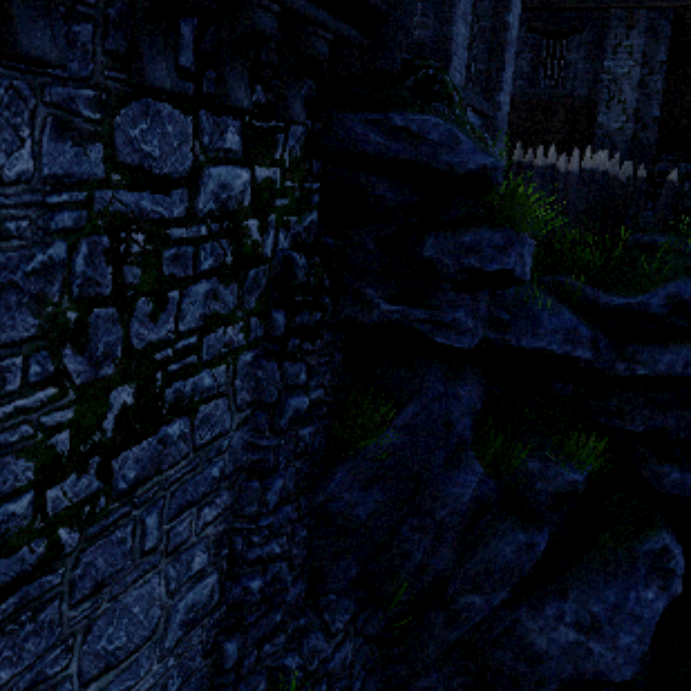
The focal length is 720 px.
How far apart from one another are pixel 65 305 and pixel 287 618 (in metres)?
4.79

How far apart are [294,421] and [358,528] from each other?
2026 millimetres

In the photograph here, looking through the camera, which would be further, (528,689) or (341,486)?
(528,689)

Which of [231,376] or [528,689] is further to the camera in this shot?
[528,689]

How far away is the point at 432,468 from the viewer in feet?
31.1

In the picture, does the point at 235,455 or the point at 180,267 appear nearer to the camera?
the point at 180,267

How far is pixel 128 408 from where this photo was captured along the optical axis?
510 centimetres

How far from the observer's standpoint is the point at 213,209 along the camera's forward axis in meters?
5.57

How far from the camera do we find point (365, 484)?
8.65m

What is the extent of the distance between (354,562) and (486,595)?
2477mm

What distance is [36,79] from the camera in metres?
3.73

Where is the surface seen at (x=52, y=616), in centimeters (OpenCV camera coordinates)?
(-188, 168, 483)

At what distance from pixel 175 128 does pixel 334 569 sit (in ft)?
18.4

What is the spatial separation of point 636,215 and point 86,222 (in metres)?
15.6

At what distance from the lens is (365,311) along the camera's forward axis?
805cm

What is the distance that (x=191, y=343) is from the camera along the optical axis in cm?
567

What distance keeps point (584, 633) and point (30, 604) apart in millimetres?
8443

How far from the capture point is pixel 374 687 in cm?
993

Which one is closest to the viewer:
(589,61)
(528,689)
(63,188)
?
(63,188)

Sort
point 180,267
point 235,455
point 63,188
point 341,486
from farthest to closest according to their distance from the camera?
1. point 341,486
2. point 235,455
3. point 180,267
4. point 63,188

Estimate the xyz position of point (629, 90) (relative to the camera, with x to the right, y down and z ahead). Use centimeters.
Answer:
(774, -702, 1887)

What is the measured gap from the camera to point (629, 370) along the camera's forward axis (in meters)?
12.0

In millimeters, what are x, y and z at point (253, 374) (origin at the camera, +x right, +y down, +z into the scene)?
(-860, 227, 6732)
